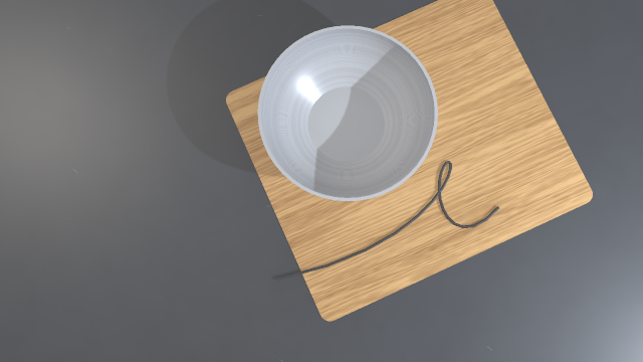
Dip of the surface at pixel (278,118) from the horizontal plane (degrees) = 46
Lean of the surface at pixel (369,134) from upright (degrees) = 90
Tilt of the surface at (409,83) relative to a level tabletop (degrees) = 50
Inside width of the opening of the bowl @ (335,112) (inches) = 9
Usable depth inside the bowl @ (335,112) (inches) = 3
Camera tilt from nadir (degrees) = 8
